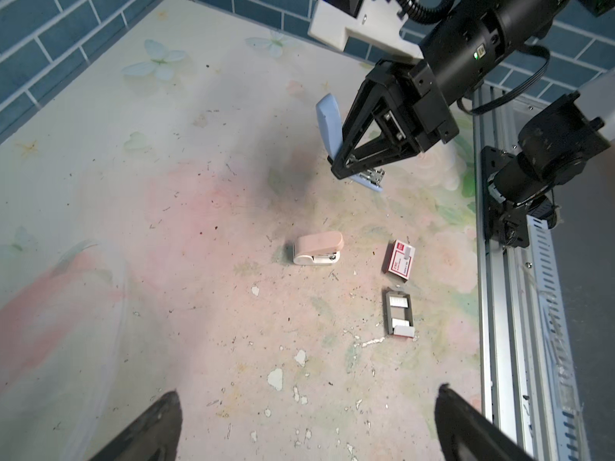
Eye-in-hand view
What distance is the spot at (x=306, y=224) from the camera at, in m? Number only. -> 0.380
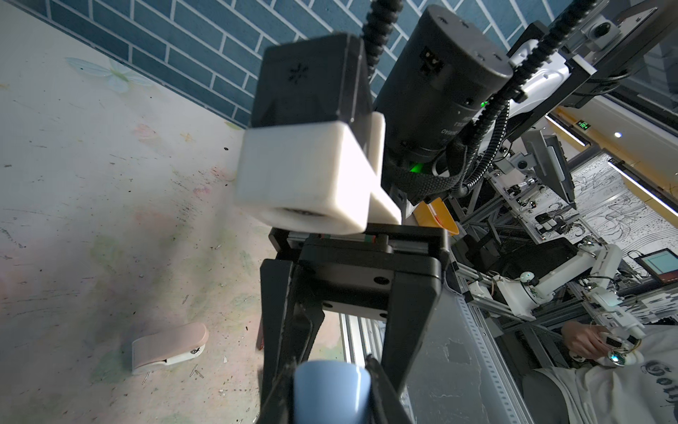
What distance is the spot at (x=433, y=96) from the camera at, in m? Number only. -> 0.119
